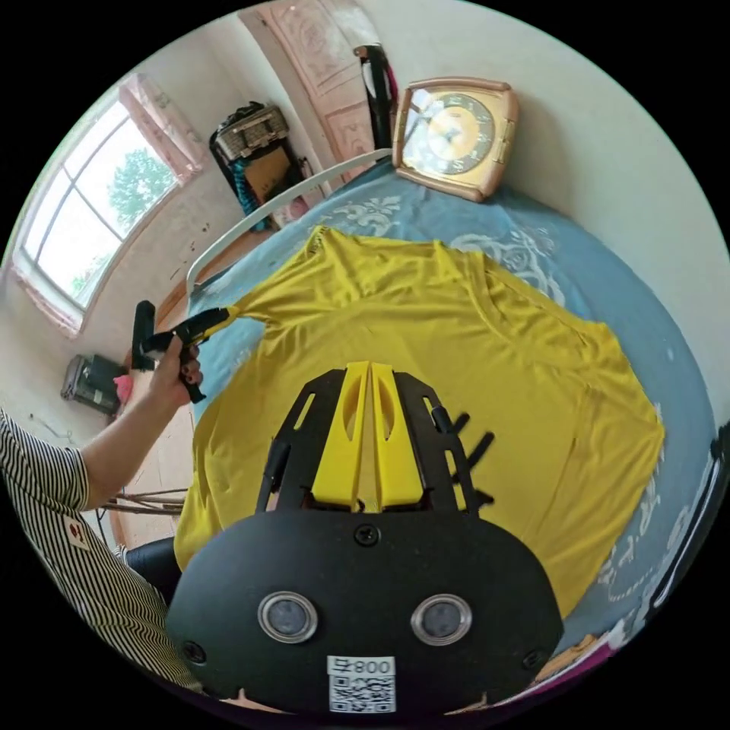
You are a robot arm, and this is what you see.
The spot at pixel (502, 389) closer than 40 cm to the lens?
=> Yep.
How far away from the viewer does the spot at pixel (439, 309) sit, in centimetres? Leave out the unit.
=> 29.5
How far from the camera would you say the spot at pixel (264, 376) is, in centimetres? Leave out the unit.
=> 32.7
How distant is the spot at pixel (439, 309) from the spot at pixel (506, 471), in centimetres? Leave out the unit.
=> 23.3
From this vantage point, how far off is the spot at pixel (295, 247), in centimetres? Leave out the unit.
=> 48.7
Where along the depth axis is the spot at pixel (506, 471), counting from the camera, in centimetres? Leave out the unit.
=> 19.5
